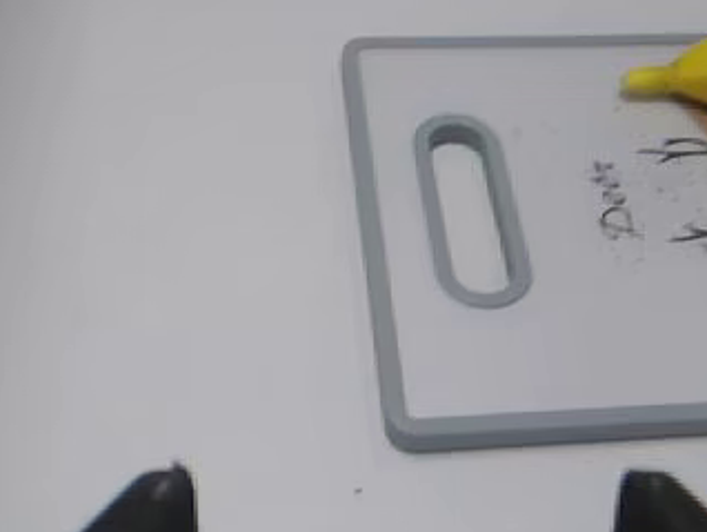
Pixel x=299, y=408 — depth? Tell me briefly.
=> The camera sees pixel x=299, y=408 at a depth of 40.5 cm.
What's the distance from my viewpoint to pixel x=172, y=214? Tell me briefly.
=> The camera is separated from pixel x=172, y=214 by 46.4 cm.
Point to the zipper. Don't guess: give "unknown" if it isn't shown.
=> unknown
